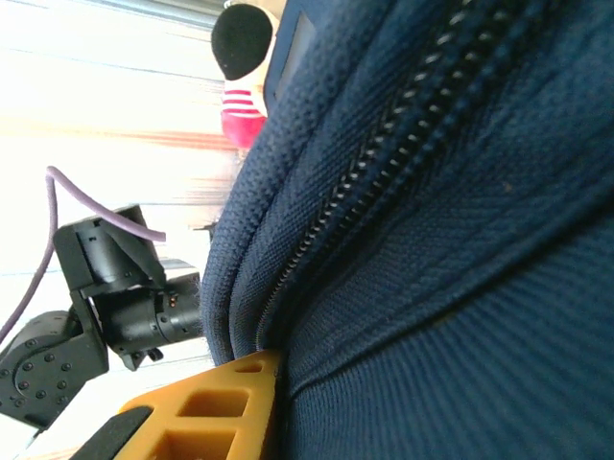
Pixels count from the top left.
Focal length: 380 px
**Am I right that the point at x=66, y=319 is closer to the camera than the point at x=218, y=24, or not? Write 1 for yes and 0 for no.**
1

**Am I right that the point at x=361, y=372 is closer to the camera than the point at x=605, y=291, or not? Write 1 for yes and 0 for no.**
0

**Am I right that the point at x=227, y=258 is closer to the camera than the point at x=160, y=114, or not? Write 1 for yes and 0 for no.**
1

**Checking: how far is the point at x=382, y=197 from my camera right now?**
2.5 inches

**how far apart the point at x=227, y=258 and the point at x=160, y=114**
26.6 inches

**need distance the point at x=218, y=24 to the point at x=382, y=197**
18.8 inches

